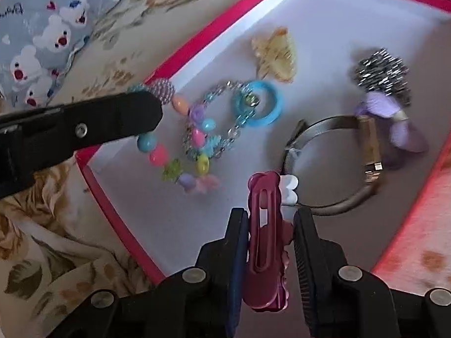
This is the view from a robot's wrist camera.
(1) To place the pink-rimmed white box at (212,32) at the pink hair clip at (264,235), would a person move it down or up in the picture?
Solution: Down
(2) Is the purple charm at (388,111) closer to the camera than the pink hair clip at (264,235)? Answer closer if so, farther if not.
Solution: Farther
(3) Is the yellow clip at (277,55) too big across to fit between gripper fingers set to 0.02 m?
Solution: Yes
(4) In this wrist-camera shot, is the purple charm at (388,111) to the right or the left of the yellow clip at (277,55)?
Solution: Right
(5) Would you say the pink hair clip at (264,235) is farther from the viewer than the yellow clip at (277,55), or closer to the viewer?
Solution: Closer
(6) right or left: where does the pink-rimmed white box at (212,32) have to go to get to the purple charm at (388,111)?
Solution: Right
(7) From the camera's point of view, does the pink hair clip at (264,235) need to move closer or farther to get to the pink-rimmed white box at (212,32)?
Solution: Farther
